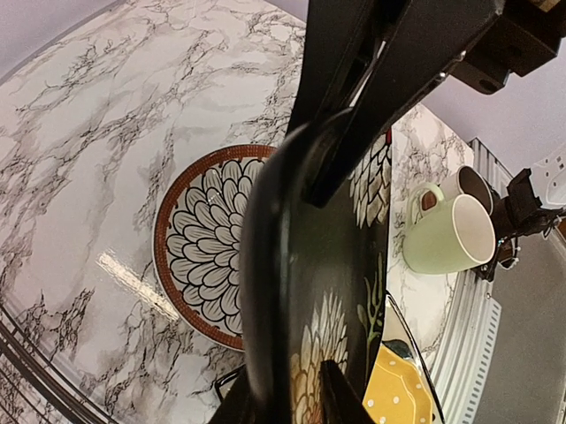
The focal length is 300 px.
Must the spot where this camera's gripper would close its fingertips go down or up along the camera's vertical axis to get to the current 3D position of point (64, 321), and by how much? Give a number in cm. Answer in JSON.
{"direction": "down", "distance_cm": 4.3}

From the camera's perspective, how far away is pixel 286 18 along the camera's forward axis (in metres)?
0.477

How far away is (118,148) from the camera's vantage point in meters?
0.290

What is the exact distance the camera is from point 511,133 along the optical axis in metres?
0.486

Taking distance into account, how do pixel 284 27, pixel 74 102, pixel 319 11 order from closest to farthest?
pixel 319 11, pixel 74 102, pixel 284 27

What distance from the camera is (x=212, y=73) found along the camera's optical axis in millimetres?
369

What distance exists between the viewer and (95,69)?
0.312 metres

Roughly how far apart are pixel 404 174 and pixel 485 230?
6.04 inches

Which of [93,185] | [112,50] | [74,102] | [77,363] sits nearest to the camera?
[77,363]

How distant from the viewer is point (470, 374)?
337 millimetres

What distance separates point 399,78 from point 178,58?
397 millimetres

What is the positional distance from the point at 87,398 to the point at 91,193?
0.204 meters

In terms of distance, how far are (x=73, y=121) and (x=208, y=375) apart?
320 mm

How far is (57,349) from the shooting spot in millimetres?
202

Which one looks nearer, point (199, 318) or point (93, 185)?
point (199, 318)

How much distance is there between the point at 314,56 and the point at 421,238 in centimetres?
30.4

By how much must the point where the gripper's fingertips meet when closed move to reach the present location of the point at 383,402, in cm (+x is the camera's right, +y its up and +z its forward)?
(9.8, -13.9, 16.8)

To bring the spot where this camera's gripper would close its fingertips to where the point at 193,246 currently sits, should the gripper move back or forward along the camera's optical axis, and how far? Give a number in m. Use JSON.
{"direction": "forward", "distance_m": 0.179}

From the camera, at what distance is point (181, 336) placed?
0.250 m

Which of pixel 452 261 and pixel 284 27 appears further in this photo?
pixel 284 27

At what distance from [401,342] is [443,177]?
0.292m

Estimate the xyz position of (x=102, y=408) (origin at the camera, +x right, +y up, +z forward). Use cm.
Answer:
(-17.0, -17.4, 19.8)

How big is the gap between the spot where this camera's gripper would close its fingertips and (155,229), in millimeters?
191

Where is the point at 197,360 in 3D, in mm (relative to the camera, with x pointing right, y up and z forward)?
(-84, -132, 247)

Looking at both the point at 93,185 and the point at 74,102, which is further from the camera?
the point at 74,102

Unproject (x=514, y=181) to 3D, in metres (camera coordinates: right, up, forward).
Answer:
(0.338, 0.055, 0.357)

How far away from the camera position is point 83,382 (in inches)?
7.91
